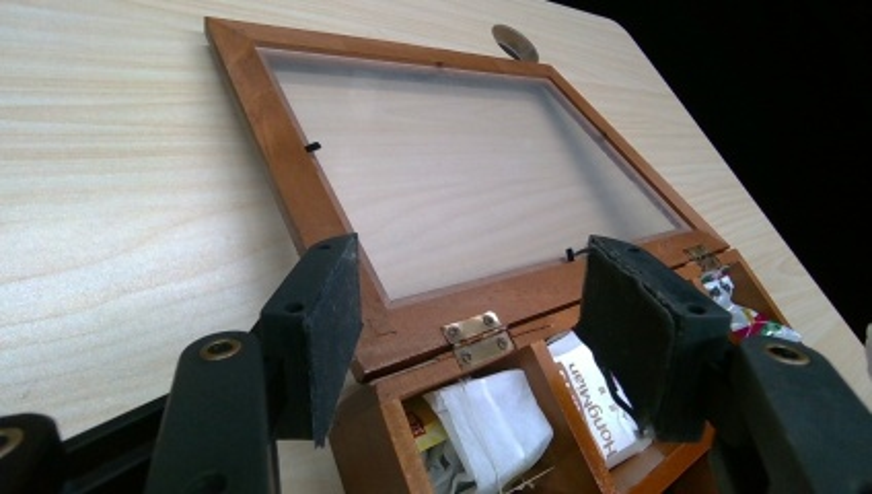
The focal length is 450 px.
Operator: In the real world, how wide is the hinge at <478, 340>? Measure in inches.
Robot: 0.6in
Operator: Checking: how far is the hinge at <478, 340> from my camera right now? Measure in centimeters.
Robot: 15.0cm
